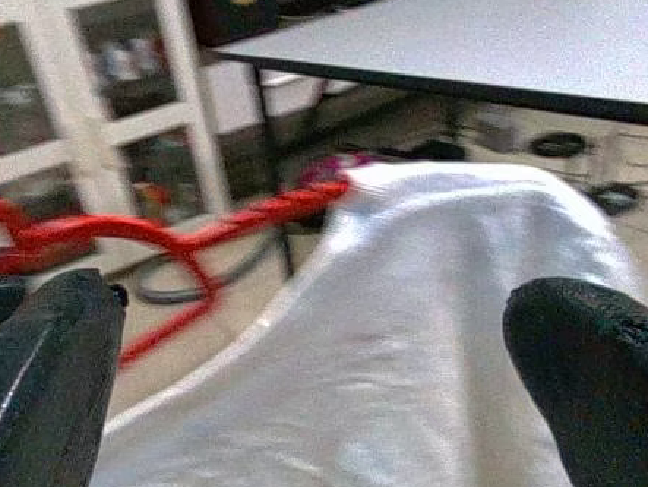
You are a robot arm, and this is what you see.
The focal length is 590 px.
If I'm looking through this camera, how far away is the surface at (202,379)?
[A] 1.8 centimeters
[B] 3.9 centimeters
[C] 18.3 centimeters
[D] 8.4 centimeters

C

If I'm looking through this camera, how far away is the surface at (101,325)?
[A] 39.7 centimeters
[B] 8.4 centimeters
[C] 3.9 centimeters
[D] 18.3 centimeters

B

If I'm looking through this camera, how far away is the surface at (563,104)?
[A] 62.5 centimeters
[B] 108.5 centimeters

A

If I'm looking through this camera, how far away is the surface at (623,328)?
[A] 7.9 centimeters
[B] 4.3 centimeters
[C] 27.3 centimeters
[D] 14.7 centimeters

A

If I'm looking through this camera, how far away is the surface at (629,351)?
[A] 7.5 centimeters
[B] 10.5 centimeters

A

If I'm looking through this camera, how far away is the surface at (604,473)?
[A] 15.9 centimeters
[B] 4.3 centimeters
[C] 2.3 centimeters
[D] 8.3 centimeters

D

